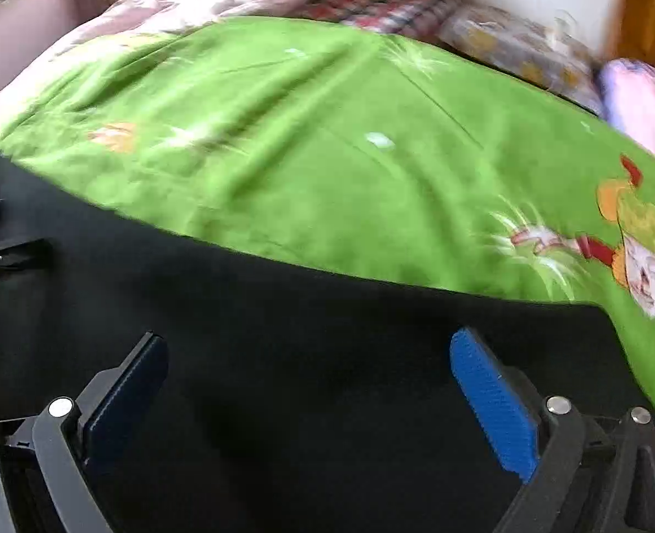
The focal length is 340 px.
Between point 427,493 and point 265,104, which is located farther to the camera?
point 265,104

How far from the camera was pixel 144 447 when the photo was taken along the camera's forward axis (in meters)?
0.10

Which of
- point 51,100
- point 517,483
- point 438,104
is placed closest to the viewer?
point 517,483

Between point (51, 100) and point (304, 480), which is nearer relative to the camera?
point (304, 480)

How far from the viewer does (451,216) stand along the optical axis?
169 millimetres

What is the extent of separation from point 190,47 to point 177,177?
23.0 centimetres

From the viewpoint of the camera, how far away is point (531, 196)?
174mm

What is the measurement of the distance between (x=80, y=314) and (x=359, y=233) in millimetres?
141

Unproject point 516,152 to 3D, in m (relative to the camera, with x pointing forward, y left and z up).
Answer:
(0.193, -0.129, 0.074)

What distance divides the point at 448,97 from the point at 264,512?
0.28 m

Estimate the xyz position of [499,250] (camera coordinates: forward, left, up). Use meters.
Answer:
(0.156, -0.087, 0.007)

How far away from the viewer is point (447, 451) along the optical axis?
94 millimetres

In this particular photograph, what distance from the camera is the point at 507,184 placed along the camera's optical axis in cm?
17.9

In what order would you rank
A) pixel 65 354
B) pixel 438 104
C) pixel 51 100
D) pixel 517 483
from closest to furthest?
1. pixel 517 483
2. pixel 65 354
3. pixel 438 104
4. pixel 51 100

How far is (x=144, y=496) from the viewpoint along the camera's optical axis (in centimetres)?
8.8

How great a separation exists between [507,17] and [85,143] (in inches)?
51.82

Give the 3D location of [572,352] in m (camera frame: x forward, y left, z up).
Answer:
(0.099, -0.092, -0.033)

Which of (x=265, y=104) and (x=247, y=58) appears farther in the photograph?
(x=247, y=58)

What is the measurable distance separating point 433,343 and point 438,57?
276 mm

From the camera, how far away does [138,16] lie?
80.5 centimetres

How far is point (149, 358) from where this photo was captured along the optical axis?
0.09 metres

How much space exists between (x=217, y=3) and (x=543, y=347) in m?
1.00

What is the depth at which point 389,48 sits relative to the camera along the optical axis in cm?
27.1
